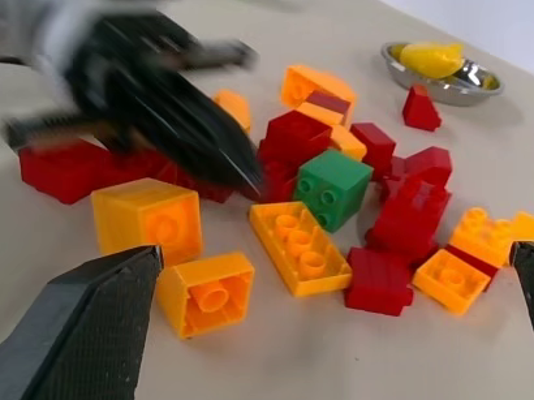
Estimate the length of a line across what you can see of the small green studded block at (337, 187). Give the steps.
Actual size ≈ 4.4 cm
Opposite edges: (310, 160), (359, 209)
Apparent size = √((359 - 310)² + (209 - 160)²) = 69 px
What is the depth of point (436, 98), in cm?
54.3
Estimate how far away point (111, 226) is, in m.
0.225
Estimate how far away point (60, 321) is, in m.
0.068
